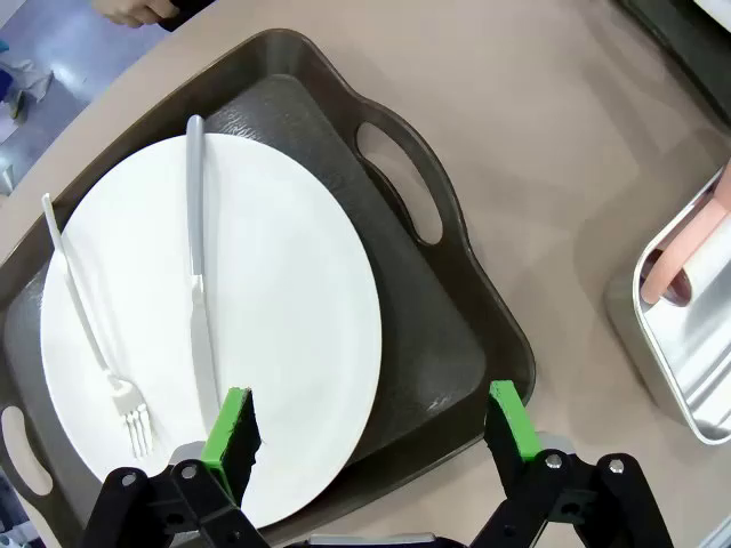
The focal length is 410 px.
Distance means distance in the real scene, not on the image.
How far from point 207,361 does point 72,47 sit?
196.1 centimetres

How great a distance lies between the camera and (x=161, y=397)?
24.6cm

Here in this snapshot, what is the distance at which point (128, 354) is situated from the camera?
9.86 inches

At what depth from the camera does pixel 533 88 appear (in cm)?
24.9

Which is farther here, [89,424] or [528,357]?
[89,424]

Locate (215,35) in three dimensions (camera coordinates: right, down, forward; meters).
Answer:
(-0.123, -0.202, 0.285)

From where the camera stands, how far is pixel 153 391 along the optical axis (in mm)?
246

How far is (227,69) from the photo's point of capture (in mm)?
248

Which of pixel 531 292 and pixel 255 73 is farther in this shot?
pixel 255 73

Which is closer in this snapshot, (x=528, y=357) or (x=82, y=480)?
(x=528, y=357)

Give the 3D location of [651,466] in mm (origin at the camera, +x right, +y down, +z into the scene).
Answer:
(192, 124, 210)

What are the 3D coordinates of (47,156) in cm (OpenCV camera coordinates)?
(-29.8, -11.6, 29.7)

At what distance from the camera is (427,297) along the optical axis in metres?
0.242

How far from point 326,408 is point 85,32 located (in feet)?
6.704

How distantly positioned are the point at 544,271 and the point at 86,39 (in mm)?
2022

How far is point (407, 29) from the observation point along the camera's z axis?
26.5 centimetres

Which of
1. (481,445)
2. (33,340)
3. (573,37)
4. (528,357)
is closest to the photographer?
(528,357)

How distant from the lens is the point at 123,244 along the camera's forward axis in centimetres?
25.5

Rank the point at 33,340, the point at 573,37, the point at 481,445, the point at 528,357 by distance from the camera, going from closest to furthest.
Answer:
1. the point at 528,357
2. the point at 481,445
3. the point at 573,37
4. the point at 33,340

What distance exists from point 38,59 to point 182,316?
2.150 metres

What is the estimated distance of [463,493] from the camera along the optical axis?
0.225m

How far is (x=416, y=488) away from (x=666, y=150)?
0.288 m

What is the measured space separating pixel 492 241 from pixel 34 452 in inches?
16.05
